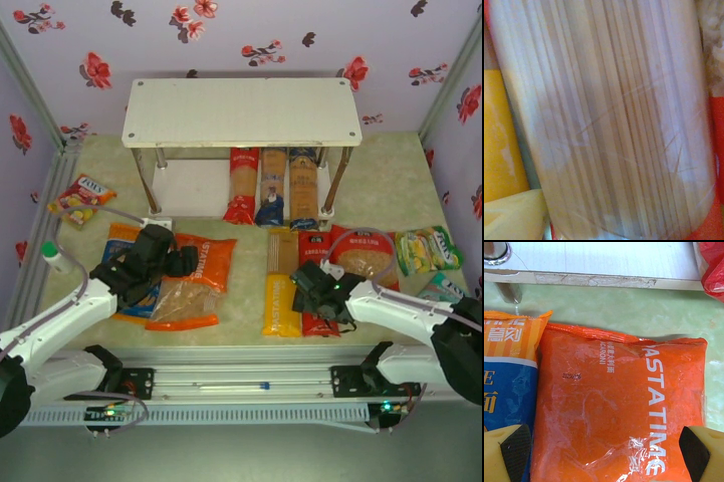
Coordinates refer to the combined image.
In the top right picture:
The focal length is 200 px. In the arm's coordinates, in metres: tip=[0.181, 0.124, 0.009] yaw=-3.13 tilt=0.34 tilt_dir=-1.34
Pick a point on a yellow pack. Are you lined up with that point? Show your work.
Yellow pack: at (491, 135)
Spot straight below the gripper: (631, 196)
Error right in the picture: about -0.054 m
Error up in the picture: about 0.033 m
Picture right, in the arm's axes = (cos(yaw), sin(yaw)) = (cos(-3.13), sin(-3.13)) = (-1.000, -0.012)
Picture up, in the arm's axes = (-sin(yaw), cos(yaw)) = (0.012, -1.000)
Move = error right * picture right + error up * picture up = -0.054 * (-1.000, -0.012) + 0.033 * (0.012, -1.000) = (0.054, -0.032) m
Goal = tip + move = (0.181, 0.124) + (0.054, -0.032) = (0.235, 0.092) m
Length of the move = sqrt(0.054^2 + (-0.032)^2) = 0.063 m
Lined up (within 0.02 m)? 0.063 >= 0.02, so no
